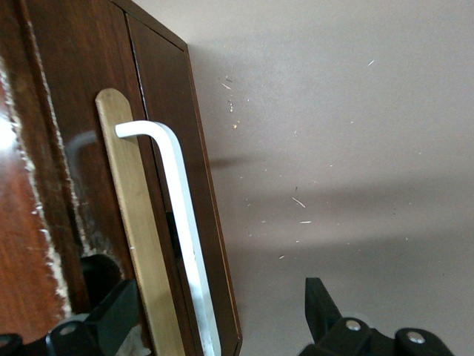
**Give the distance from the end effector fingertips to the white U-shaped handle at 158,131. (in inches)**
3.8

